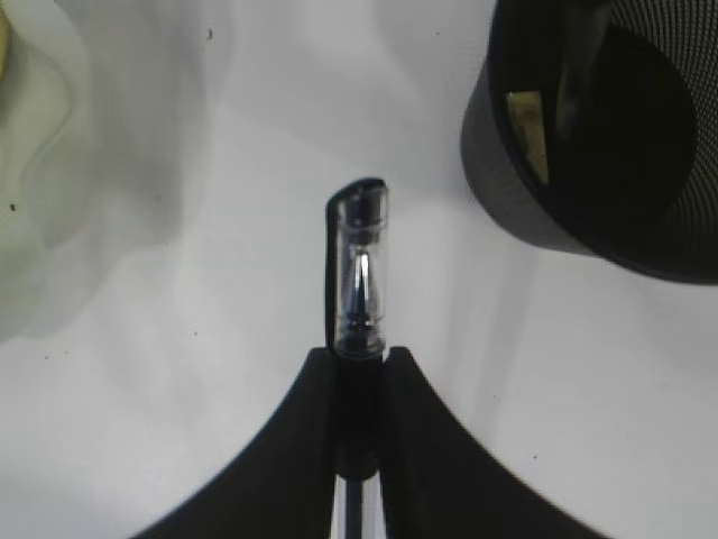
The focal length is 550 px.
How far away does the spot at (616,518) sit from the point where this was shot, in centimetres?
About 20.5 cm.
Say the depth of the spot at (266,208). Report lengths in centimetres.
About 21.5 cm.
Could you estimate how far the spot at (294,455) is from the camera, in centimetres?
About 7.7 cm.
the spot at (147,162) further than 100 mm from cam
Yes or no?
Yes.
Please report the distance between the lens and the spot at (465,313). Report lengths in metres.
About 0.208 m.
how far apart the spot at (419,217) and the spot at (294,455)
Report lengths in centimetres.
About 14.1 cm.
